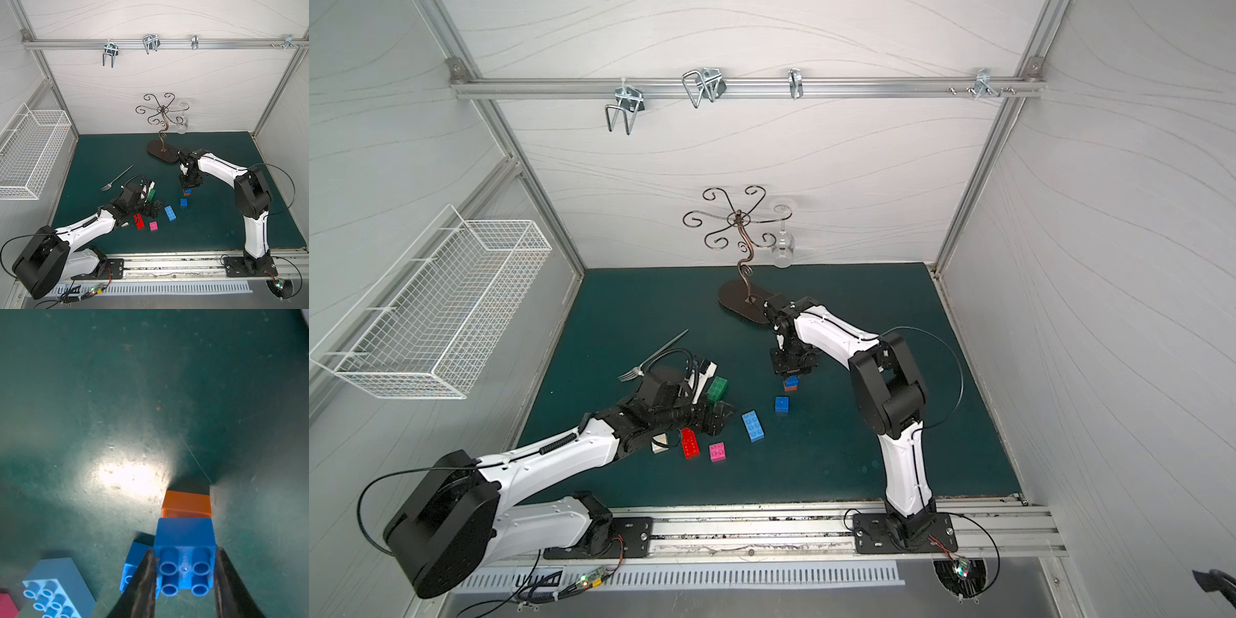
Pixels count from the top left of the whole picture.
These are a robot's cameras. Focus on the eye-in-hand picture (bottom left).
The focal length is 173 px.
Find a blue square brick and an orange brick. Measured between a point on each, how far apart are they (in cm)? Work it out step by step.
Blue square brick: at (185, 541), depth ~ 8.9 cm
Orange brick: at (186, 504), depth ~ 11.5 cm
Difference across the image ~ 1.2 cm
Depth difference = 11.5 - 8.9 = 2.6 cm
Total distance = sqrt(difference across the image**2 + depth difference**2) = sqrt(1.2**2 + 2.6**2) = 2.9 cm
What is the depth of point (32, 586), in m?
0.146
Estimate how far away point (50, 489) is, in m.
0.135
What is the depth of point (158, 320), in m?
0.091
